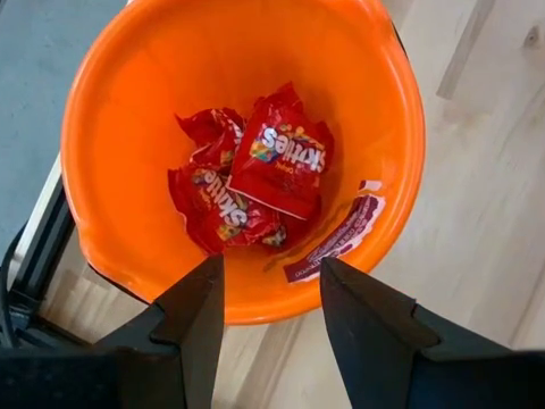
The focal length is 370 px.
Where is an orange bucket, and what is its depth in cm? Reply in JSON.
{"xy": [114, 114], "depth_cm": 19.7}
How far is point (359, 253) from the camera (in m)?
0.16
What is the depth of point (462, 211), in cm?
27.7
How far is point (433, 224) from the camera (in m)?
0.28
